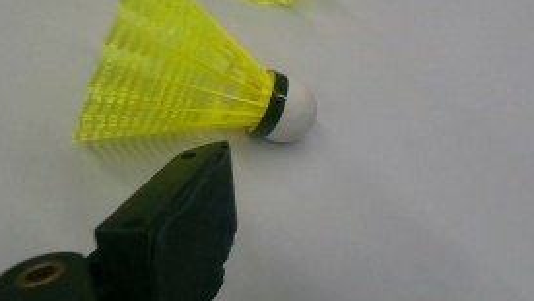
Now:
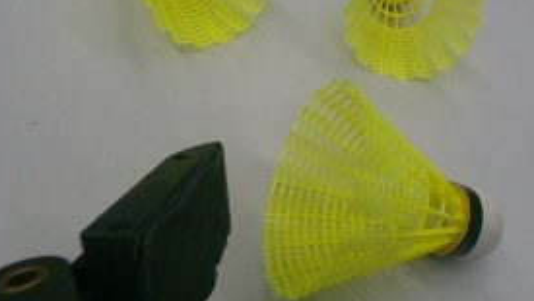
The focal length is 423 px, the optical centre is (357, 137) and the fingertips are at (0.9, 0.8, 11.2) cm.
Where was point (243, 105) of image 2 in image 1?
[92, 7]
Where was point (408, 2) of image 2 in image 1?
out of view
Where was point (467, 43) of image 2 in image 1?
out of view
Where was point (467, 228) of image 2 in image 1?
[269, 101]
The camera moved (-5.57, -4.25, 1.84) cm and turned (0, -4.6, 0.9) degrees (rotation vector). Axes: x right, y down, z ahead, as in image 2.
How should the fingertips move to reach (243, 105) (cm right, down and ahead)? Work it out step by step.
Same point in image 1: (92, 7)
Lens distortion: small
Without the rotation = (92, 7) rotated by (0, 4.6, -0.9) degrees = (135, 17)
Shift in x = 135 - 243 = -108 px
Pixels from centre = 135 - 357 = -222 px
Depth = (focal length * move right - pixels from centre * move ahead) / shift = (423 * (-5.57) - (-222) * 1.84) / (-108) = (-2356.11 - (-408.48)) / (-108) = -1947.63 / (-108) = 18.0 cm
Right of the camera = (x - centre x) * depth / focal length = (243 - 357) * 18.0 / 423 = -4.9 cm
Down from the camera = (y - centre y) * depth / focal length = (105 - 137) * 18.0 / 423 = -1.4 cm
Offset = (right, down, depth) - fingertips = (-4.9, -1.4, 18.0) - (0.9, 0.8, 11.2) = (-5.8, -2.2, 6.8) cm
Between the fingers? no
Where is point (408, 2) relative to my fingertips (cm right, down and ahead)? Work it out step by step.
Same point in image 1: out of view, so can't triangulate
Estimated depth ~ 23.8 cm
Right of the camera = (x - centre x) * depth / focal length = (408 - 357) * 23.8 / 423 = 2.9 cm
Down from the camera = (y - centre y) * depth / focal length = (2 - 137) * 23.8 / 423 = -7.6 cm
Offset = (right, down, depth) - fingertips = (2.9, -7.6, 23.8) - (0.9, 0.8, 11.2) = (2.0, -8.4, 12.6) cm
Between the fingers? no
